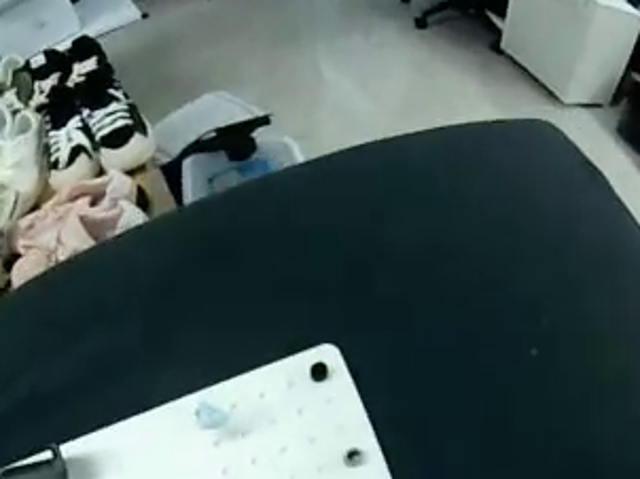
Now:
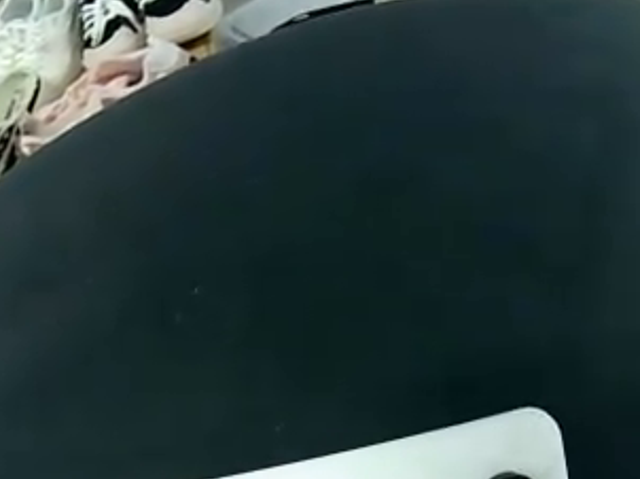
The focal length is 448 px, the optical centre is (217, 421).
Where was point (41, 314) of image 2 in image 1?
[98, 337]
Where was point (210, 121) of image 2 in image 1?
[182, 246]
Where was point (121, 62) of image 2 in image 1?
[86, 186]
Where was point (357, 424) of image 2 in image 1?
[255, 364]
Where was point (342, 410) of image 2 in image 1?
[248, 360]
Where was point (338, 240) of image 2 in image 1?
[241, 297]
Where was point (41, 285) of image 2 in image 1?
[96, 323]
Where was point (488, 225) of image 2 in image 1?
[304, 284]
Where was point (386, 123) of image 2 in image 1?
[261, 245]
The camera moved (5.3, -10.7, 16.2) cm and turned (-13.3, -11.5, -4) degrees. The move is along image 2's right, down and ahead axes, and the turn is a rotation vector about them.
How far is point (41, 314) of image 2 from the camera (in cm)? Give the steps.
Same point in image 1: (98, 337)
Lens distortion: too large to triangulate
Depth by eye ~ 17.0 cm
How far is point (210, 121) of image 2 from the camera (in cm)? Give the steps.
Same point in image 1: (182, 246)
Lens distortion: too large to triangulate
Depth by eye ~ 14.4 cm
